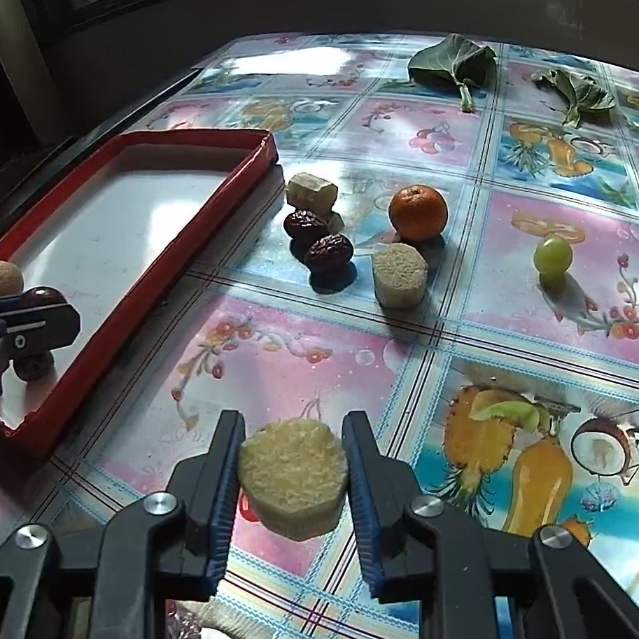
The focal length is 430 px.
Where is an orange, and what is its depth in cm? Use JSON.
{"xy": [418, 211], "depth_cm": 24.0}
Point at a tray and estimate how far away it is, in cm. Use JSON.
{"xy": [118, 229], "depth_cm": 33.2}
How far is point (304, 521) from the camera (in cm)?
9.4
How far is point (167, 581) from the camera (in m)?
0.07
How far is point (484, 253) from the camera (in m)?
0.24
